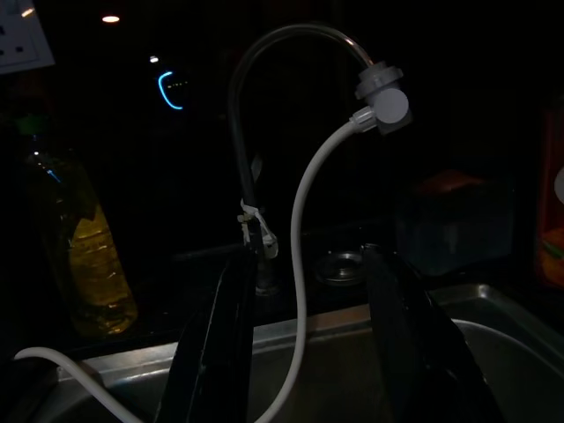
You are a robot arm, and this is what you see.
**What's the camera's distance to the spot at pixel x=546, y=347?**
34 centimetres

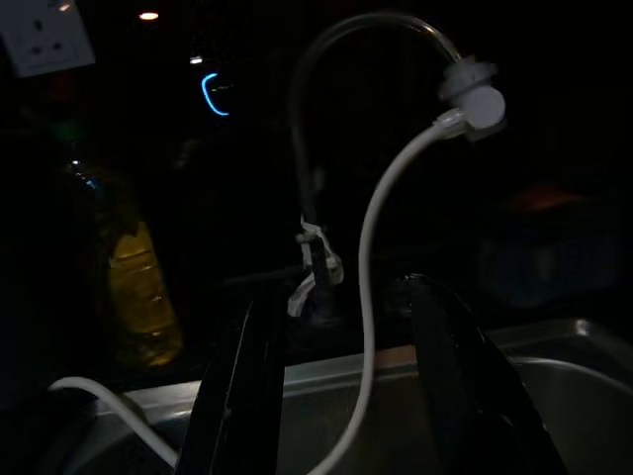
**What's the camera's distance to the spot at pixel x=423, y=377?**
9 centimetres

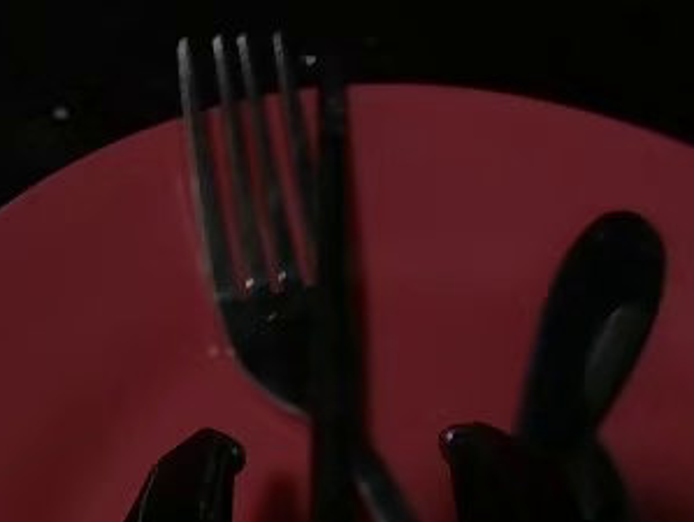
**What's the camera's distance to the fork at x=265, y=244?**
16 centimetres

